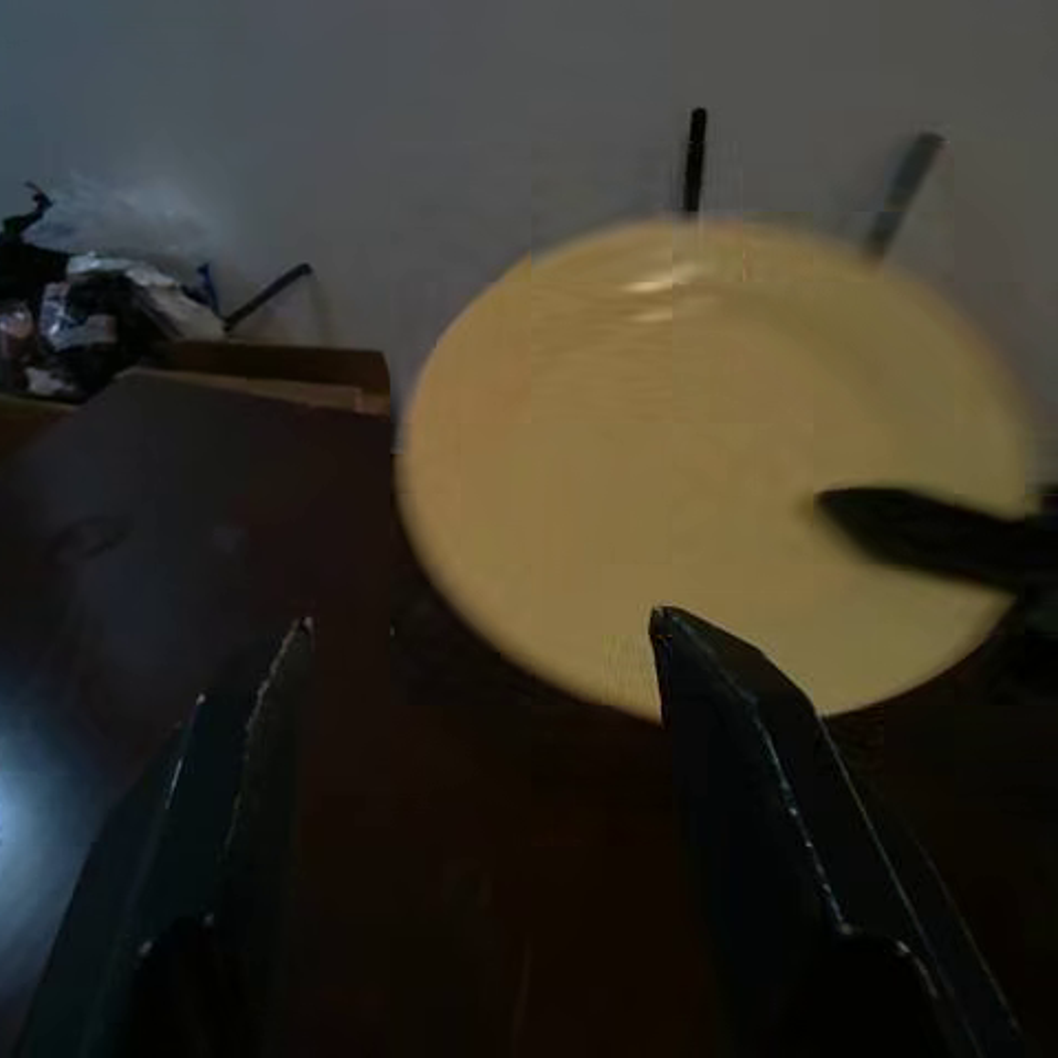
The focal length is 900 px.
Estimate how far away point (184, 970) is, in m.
0.065
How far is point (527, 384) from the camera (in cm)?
32.2
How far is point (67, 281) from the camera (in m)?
1.333
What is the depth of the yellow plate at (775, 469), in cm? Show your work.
True span ≈ 20.4 cm
Edge pixels: (397, 469), (1037, 469)
Span in pixels = 1037 − 397 = 640 px
Distance = focal length × true span / span in pixels = 900 × 20.4 / 640 = 28.7 cm
